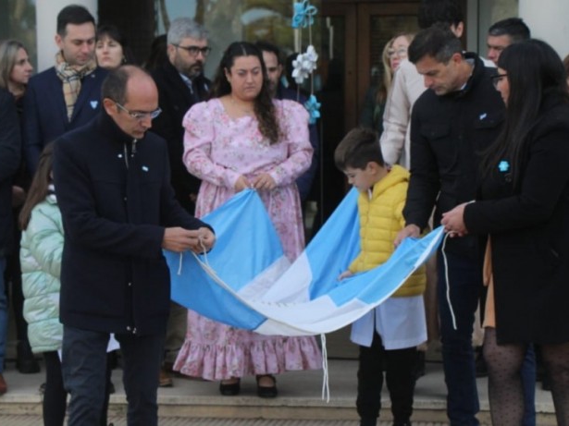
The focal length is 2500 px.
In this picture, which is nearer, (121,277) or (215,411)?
(121,277)

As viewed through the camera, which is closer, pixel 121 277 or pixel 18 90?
pixel 121 277

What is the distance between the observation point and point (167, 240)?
10560 millimetres

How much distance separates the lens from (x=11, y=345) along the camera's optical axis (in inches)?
677

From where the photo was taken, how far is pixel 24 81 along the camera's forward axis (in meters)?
16.0

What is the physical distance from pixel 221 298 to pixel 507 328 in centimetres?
192

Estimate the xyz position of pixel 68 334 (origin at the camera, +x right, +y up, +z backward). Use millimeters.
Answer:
(-940, -530, -10863)

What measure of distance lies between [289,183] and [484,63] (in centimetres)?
182

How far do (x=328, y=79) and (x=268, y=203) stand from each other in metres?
4.79

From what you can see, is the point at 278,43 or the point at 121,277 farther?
the point at 278,43

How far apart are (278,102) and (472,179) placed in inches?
113

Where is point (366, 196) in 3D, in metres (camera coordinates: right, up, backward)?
(0.43, 0.09, -13.12)

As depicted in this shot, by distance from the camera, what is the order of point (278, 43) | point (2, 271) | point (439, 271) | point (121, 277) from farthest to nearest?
point (278, 43) → point (2, 271) → point (439, 271) → point (121, 277)

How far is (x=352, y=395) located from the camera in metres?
14.6

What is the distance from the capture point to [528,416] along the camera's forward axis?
12.3 meters

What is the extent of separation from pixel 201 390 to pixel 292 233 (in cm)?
111

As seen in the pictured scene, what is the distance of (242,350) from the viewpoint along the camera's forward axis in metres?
14.5

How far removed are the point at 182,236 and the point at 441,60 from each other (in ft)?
6.68

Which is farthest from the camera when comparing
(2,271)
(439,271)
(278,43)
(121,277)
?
(278,43)

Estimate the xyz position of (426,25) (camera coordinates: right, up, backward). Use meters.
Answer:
(0.77, 1.03, -13.66)

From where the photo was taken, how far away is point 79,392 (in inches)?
425

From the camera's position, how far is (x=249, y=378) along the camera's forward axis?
50.8 ft

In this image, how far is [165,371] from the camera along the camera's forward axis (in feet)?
50.1
